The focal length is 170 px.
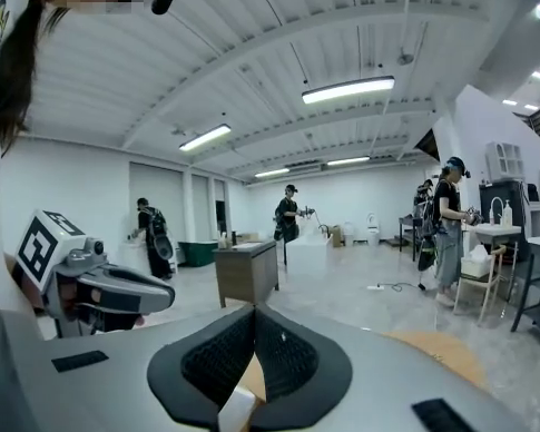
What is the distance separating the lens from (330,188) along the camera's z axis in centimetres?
564.9

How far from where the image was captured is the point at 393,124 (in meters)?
3.028

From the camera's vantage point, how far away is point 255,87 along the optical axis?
6.676 ft

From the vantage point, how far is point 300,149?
4.512 meters

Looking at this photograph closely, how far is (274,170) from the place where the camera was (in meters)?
5.357

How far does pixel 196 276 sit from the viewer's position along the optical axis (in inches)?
121.04

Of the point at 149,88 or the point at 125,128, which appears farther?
the point at 125,128

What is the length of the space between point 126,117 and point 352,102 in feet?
12.422

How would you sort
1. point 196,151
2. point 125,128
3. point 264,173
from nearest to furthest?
point 125,128 → point 196,151 → point 264,173

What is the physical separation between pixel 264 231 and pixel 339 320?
4.435 meters

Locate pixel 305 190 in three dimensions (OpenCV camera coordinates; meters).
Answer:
(1.285, -0.902, 5.987)

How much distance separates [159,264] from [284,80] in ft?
12.338

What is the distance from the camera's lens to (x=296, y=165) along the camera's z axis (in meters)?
5.442

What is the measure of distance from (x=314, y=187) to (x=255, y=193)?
2.088m

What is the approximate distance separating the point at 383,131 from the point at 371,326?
4.121 meters

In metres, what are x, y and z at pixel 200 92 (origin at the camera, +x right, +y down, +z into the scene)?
(-0.948, -1.767, 1.979)

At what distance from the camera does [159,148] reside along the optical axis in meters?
3.329

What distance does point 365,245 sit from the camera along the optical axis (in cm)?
496.3

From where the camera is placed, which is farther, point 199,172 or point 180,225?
point 199,172

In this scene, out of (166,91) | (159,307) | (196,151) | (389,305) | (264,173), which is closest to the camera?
(159,307)

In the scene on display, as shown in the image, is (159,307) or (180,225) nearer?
(159,307)

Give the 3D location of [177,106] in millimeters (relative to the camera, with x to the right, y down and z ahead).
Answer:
(-1395, -1721, 2125)

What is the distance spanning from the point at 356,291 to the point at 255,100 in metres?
3.160
